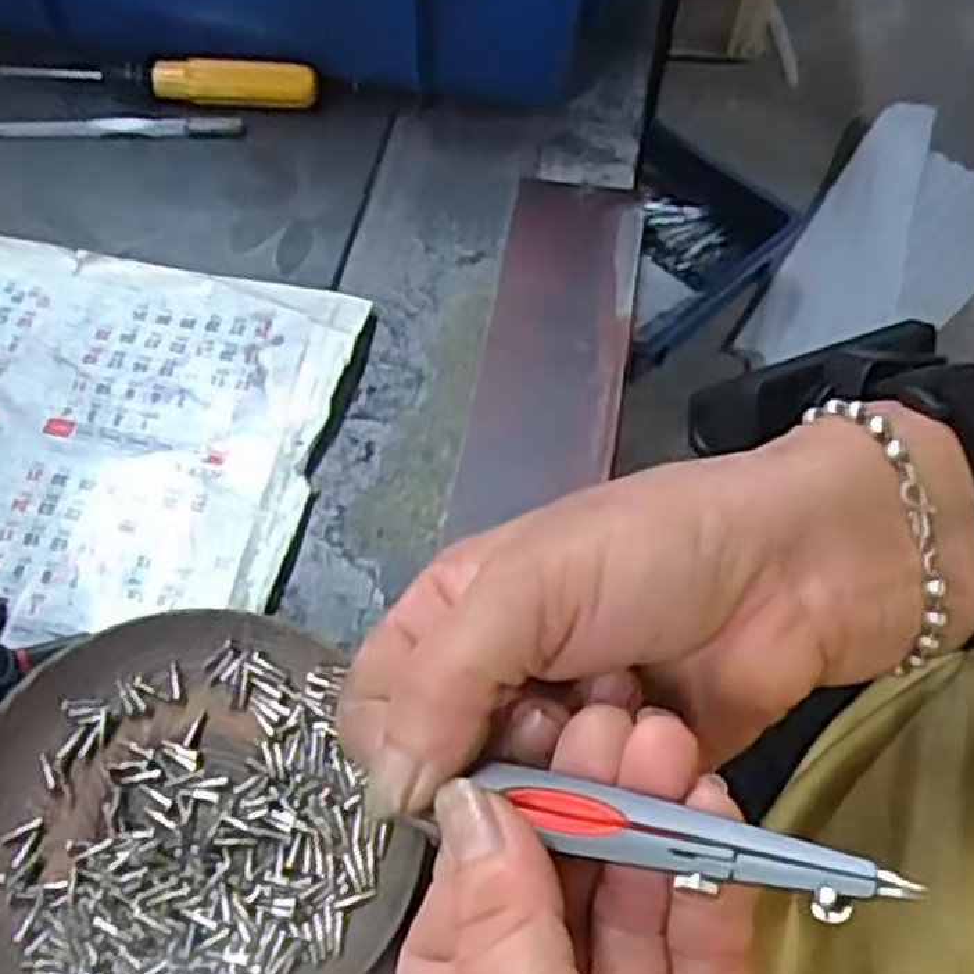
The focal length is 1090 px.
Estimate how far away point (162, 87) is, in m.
0.424
